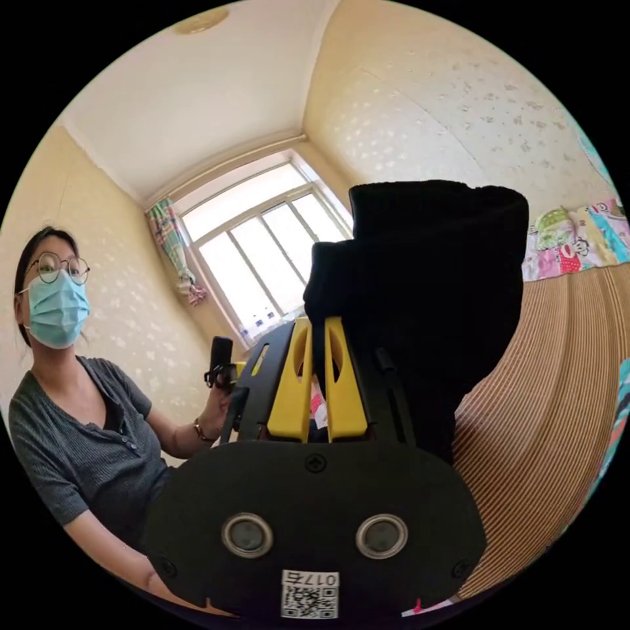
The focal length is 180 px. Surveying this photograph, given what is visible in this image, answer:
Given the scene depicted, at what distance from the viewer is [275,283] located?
1993 millimetres

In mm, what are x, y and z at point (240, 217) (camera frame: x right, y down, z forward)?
(-897, -1242, 1898)

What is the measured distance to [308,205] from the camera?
2091mm

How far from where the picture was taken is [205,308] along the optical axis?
1711mm

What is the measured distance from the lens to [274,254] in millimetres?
1999

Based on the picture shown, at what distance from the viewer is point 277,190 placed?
199.1 cm

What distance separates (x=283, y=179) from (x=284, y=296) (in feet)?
5.33

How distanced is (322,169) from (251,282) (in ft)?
5.63

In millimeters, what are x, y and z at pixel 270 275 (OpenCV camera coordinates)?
(-504, -502, 1984)

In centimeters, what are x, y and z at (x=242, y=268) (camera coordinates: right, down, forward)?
(-81.8, -58.6, 192.5)

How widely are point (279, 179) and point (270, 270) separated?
132.4cm

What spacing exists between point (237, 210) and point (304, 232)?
0.89 m

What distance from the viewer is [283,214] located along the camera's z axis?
202.9 cm

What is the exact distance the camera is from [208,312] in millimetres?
1720

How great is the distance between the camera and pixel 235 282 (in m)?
1.91

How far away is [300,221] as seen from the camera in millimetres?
2058
